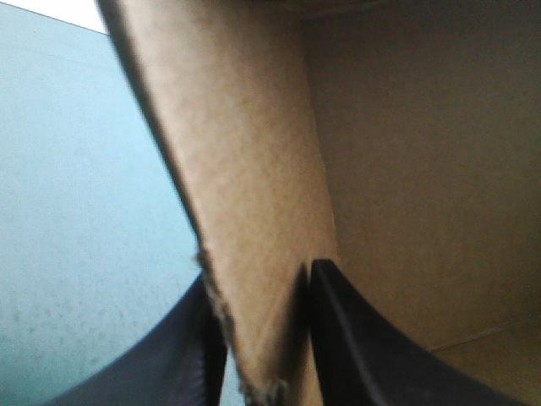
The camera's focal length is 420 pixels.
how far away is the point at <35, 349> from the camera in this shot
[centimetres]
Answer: 25.4cm.
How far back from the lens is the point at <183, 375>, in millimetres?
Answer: 66mm.
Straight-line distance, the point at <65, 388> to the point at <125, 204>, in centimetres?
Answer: 15.0cm.
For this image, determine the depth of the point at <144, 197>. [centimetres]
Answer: 38.0cm.
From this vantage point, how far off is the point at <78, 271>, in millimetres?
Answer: 297mm.
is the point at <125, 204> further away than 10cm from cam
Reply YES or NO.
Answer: YES.
